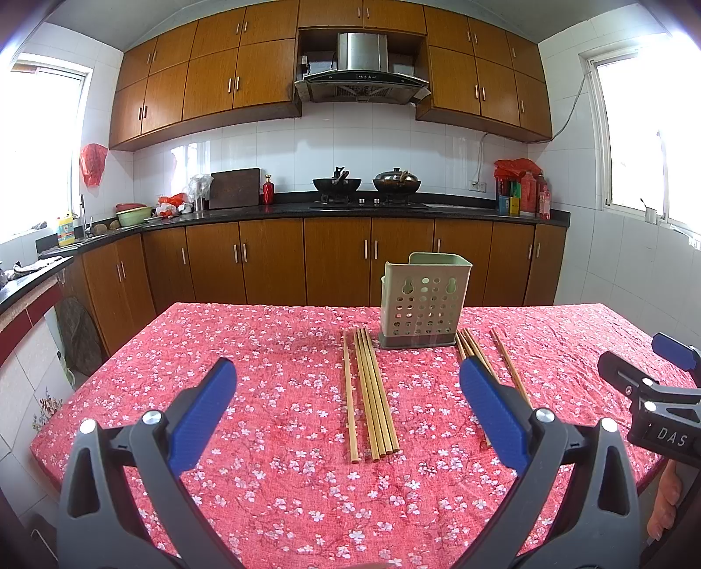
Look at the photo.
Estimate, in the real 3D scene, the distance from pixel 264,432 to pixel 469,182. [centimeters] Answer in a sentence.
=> Taking depth into account, pixel 264,432 and pixel 469,182 are 223.8 centimeters apart.
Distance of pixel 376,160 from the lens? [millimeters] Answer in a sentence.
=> The estimated depth of pixel 376,160 from the camera is 1863 millimeters.
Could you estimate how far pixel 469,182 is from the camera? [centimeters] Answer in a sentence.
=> Measured from the camera, pixel 469,182 is 193.5 centimeters away.
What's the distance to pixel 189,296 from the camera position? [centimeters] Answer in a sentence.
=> Pixel 189,296 is at a depth of 154.8 centimeters.
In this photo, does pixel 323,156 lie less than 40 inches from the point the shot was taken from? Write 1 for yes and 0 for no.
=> 0
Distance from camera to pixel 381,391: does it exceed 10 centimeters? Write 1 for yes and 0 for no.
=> 1
